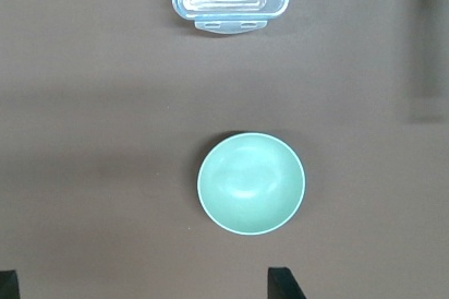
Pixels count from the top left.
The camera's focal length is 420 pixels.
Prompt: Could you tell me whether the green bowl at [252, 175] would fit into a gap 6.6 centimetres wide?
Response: no

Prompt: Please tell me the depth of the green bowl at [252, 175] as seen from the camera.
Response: The green bowl at [252, 175] sits 57.8 centimetres from the camera.

